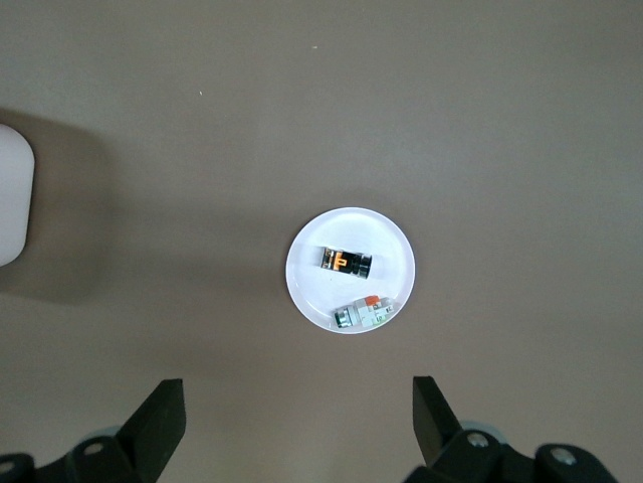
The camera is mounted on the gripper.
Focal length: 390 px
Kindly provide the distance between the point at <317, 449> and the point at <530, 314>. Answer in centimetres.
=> About 39.2 cm apart.
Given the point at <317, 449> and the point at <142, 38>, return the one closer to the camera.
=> Closer: the point at <142, 38>
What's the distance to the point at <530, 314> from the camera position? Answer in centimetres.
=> Looks like 58.6 cm.
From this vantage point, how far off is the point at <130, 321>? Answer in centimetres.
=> The point at <130, 321> sits about 57.8 cm away.
